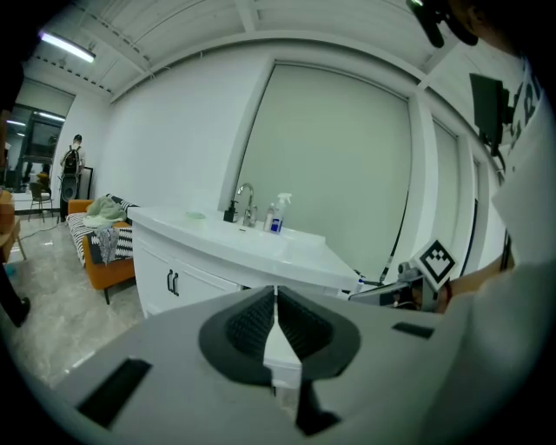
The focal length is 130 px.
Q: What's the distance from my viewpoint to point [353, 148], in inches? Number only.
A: 36.3
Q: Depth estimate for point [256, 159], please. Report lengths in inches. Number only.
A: 40.0
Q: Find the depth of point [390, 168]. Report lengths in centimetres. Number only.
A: 90.7
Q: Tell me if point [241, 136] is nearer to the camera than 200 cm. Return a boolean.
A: True
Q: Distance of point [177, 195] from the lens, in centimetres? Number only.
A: 93.4
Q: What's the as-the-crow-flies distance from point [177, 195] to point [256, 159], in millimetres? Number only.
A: 730
